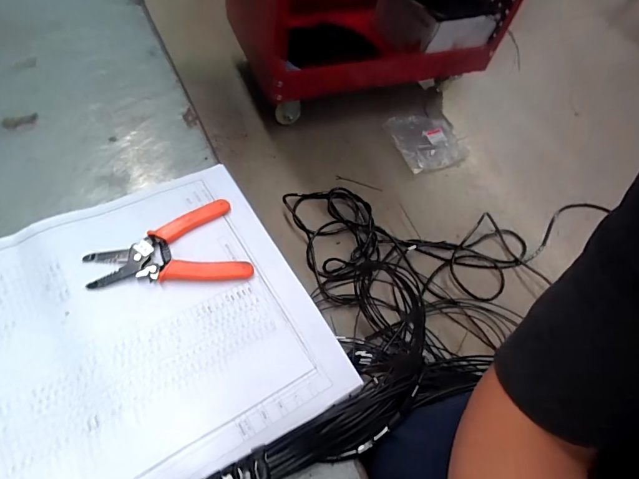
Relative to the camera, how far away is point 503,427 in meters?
0.255

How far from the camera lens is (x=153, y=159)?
0.478 metres

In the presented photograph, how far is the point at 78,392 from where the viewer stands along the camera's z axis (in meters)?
0.323

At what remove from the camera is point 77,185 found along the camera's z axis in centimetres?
43.7

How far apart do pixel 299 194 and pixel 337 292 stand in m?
0.294

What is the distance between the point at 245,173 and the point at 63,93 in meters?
0.571

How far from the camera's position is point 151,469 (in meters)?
0.298

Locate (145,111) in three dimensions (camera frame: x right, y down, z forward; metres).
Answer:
(-0.228, -0.167, 0.519)

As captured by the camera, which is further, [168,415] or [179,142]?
[179,142]

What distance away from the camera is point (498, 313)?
89.5cm

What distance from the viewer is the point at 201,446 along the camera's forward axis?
1.025 ft

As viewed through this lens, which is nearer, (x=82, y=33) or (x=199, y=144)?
(x=199, y=144)

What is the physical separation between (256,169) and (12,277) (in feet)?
2.509

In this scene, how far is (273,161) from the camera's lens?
1127 millimetres

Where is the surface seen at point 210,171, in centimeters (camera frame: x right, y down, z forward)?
(-13.0, -8.2, 47.2)

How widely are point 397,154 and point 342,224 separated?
36.6cm

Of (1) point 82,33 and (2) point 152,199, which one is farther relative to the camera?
(1) point 82,33

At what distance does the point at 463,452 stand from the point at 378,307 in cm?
63.9

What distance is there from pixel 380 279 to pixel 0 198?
716 mm

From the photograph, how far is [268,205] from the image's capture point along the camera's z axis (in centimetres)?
98.9

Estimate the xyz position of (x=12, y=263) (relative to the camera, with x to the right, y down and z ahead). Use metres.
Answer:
(-0.291, 0.023, 0.374)

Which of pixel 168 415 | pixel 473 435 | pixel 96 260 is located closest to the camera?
pixel 473 435

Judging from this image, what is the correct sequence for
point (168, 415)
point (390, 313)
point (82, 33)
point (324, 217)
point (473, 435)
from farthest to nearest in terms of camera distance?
1. point (324, 217)
2. point (390, 313)
3. point (82, 33)
4. point (168, 415)
5. point (473, 435)
